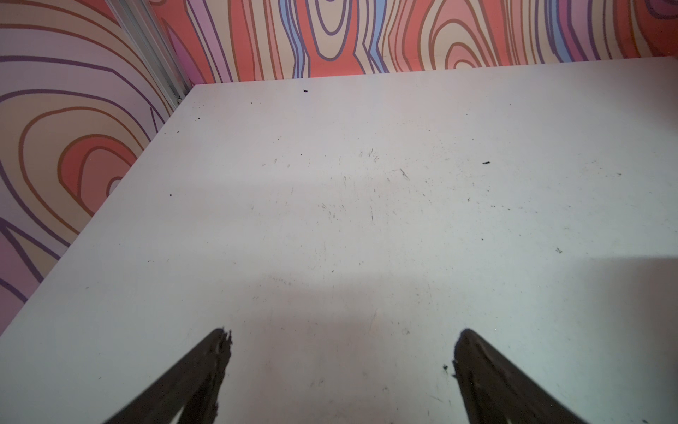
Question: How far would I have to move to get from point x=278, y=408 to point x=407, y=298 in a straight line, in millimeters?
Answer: 101 millimeters

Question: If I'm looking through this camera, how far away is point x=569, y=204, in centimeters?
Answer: 20.3 centimeters

